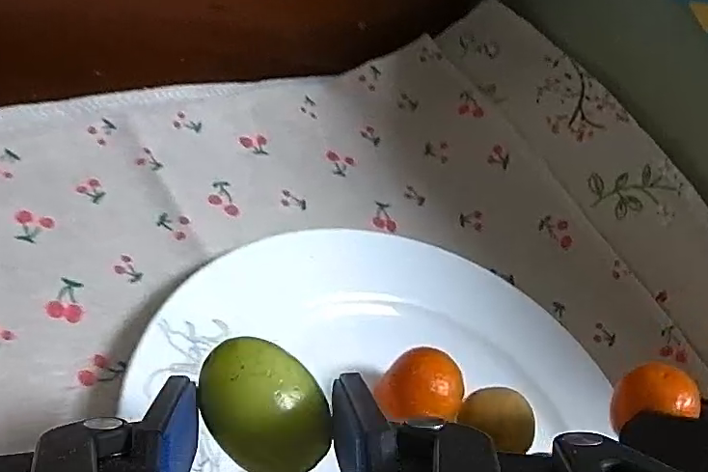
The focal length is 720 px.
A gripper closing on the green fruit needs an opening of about 0.032 meters.
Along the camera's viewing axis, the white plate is 0.286 meters out.
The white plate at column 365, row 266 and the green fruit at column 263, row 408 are 0.151 meters apart.
